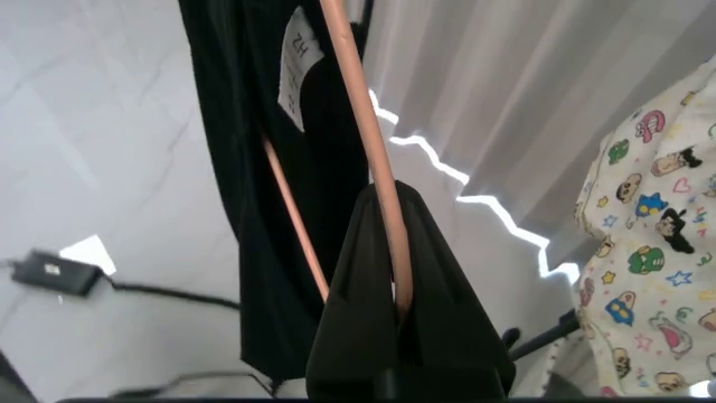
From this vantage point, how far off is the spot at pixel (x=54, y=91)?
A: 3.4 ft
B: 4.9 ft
B: 4.9 ft
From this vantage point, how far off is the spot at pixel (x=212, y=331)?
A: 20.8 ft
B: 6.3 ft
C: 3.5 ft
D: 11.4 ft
C: 3.5 ft
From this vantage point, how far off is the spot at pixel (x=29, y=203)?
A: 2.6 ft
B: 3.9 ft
B: 3.9 ft
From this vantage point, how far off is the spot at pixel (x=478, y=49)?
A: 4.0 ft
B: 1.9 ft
A: 4.0 ft
